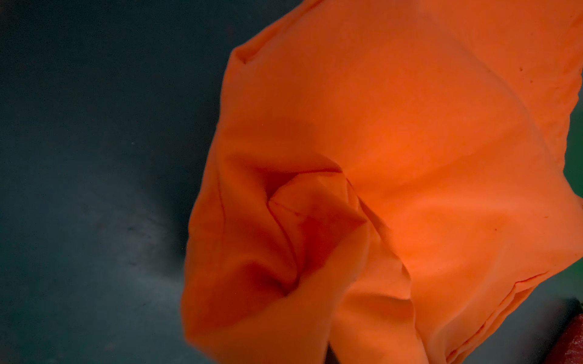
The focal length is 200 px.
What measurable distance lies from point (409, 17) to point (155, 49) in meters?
0.118

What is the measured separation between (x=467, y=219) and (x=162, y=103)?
201mm

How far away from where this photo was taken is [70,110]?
2.87 inches

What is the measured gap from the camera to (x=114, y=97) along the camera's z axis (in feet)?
0.249

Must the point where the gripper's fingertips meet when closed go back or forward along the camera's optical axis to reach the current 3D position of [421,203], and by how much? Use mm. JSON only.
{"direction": "forward", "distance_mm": 35}

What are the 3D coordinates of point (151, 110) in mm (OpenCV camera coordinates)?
(-55, -25, 80)

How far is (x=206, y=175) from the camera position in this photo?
0.090 meters

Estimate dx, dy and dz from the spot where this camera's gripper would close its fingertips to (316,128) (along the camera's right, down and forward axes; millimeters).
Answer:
(14, -73, 6)

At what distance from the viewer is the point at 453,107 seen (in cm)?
12.2

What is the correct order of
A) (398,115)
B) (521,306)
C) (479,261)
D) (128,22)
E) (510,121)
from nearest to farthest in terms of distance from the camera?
(128,22)
(398,115)
(510,121)
(479,261)
(521,306)

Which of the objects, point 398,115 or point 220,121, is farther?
point 398,115

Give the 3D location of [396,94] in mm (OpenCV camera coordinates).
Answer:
(58, -42, 110)

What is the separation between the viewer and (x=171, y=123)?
0.274 ft

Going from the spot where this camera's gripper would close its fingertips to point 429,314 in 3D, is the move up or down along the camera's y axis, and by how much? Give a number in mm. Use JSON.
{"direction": "down", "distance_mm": 50}

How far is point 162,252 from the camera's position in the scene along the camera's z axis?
0.309 ft

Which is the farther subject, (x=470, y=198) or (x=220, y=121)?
(x=470, y=198)

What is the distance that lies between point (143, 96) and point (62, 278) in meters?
0.078

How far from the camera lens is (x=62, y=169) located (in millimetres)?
76

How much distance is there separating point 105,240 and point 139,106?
0.180 feet

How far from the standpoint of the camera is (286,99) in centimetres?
9.4

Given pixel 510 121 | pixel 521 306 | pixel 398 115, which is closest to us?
pixel 398 115

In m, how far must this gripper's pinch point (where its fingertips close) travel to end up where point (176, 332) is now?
0.064

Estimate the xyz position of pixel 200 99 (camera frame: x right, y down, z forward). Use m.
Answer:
(-0.037, -0.030, 0.085)

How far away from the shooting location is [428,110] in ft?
0.384

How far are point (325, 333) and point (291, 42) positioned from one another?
0.347 ft

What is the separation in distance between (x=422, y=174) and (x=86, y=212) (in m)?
0.169

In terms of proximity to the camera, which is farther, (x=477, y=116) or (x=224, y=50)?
(x=477, y=116)
